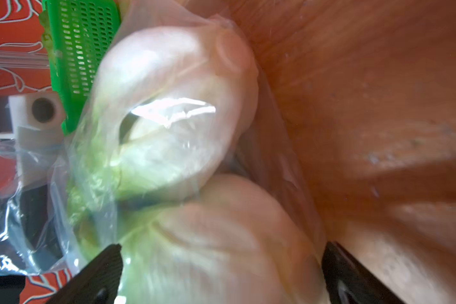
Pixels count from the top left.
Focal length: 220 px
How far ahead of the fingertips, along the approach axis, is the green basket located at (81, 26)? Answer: about 28.7 cm
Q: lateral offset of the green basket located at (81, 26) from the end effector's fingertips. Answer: 21.4 cm to the left
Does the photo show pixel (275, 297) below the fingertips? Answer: yes
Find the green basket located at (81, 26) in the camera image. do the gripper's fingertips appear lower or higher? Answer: lower
